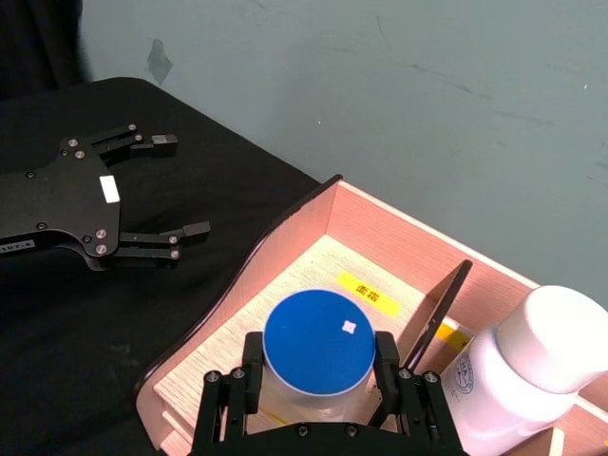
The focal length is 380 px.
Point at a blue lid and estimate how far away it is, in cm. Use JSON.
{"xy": [319, 347], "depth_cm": 15.7}
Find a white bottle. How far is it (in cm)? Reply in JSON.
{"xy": [518, 377], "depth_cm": 14.7}
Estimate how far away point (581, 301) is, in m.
0.145
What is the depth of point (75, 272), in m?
0.349
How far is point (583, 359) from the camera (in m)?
0.131
